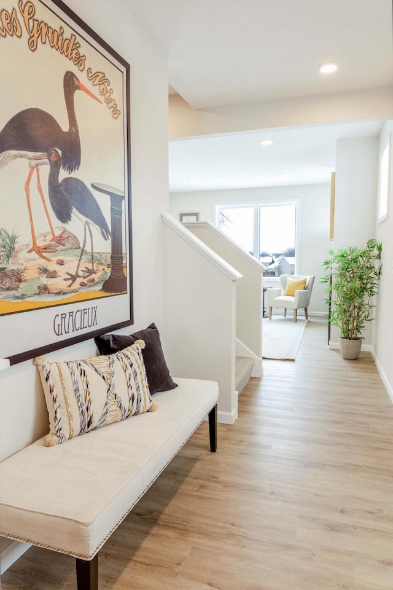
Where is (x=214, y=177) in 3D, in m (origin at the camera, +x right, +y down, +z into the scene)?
(0.33, -2.10, 7.25)

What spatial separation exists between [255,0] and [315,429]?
2.72 meters

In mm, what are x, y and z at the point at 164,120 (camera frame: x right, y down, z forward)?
(-230, -1269, 2934)

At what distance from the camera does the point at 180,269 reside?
9.48 ft

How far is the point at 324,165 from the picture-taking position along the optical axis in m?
6.31

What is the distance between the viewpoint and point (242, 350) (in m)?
4.03

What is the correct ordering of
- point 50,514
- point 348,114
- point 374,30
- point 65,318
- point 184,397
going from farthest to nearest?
point 348,114 > point 374,30 > point 184,397 > point 65,318 > point 50,514

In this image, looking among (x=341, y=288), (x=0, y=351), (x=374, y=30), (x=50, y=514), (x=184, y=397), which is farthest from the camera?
(x=341, y=288)

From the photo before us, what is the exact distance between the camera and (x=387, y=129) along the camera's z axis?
411cm

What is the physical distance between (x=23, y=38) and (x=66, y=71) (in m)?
0.28

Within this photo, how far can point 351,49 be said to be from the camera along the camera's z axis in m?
2.86

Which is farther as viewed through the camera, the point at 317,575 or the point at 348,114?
the point at 348,114

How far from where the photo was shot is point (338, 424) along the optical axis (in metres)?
2.89

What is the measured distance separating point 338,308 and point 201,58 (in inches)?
123

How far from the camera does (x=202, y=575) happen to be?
1519 mm

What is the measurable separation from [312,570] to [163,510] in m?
0.71

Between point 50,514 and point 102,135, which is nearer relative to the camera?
point 50,514

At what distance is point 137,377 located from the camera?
6.66 feet

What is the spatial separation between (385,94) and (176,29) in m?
2.02

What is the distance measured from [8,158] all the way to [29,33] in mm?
531

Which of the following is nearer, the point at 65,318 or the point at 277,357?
the point at 65,318

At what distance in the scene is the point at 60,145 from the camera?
5.80ft

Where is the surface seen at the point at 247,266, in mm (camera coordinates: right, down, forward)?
(504, -281, 3971)
